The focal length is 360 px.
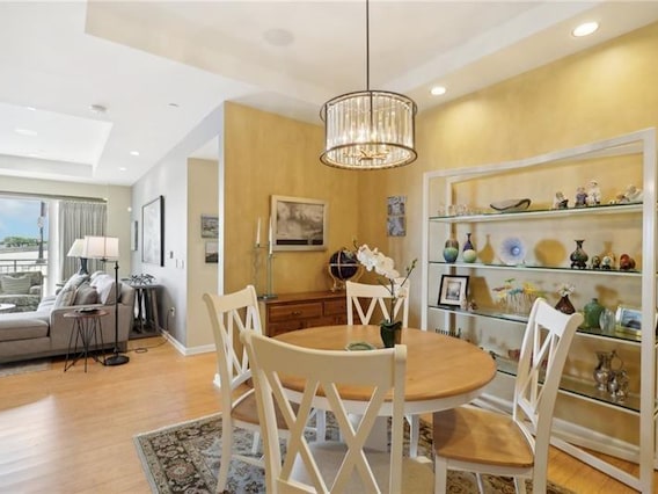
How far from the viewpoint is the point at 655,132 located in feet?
6.00

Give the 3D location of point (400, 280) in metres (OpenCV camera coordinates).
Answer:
(0.39, 0.18, 1.95)

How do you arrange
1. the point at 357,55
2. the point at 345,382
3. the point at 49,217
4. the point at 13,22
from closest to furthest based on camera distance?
the point at 345,382 → the point at 13,22 → the point at 357,55 → the point at 49,217

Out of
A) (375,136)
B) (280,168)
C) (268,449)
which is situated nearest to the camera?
(268,449)

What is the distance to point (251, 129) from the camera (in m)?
3.45

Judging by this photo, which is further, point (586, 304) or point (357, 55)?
point (357, 55)

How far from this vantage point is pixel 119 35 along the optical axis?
2404 mm

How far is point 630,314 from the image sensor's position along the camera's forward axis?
2.08m

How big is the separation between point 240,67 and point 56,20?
3.89 ft

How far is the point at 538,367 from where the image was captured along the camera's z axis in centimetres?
161

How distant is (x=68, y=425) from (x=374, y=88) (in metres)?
3.67

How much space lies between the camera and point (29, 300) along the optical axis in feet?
19.5

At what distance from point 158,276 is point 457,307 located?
4.42m

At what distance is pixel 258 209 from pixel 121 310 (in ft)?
7.31

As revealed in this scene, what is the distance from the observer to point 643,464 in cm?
182

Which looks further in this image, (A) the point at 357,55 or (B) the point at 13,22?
(A) the point at 357,55

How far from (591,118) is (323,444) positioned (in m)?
2.60

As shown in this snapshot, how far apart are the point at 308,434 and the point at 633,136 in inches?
103

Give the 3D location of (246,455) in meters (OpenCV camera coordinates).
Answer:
(-0.51, 1.27, 2.18)

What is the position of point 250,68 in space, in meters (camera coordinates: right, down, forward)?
(-0.65, -1.48, 2.97)

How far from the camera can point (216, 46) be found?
8.99 ft

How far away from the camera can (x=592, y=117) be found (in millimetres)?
2356

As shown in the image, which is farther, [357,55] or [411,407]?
[357,55]
